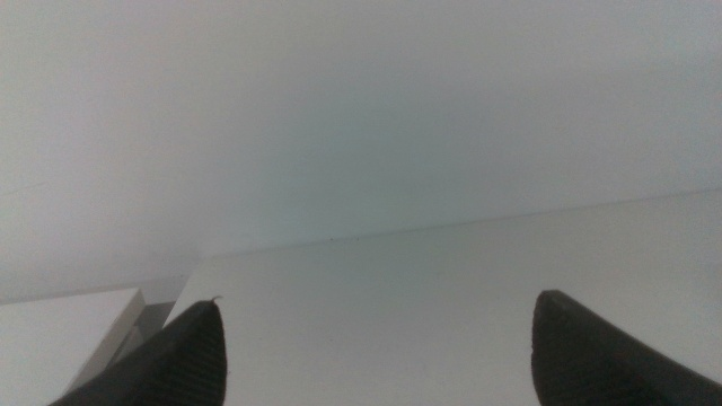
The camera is 28.4 cm above the table.
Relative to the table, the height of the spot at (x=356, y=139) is 12.8 cm.
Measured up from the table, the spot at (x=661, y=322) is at 0.0 cm.
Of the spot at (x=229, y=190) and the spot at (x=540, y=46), the spot at (x=229, y=190) is lower.
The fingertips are 21.3 cm off the table.
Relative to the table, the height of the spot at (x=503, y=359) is 0.0 cm.
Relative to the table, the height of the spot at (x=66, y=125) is 19.3 cm.
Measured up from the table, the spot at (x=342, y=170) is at 9.1 cm.
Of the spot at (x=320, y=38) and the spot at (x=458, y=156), the spot at (x=320, y=38) is higher.
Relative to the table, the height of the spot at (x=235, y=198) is 7.5 cm.
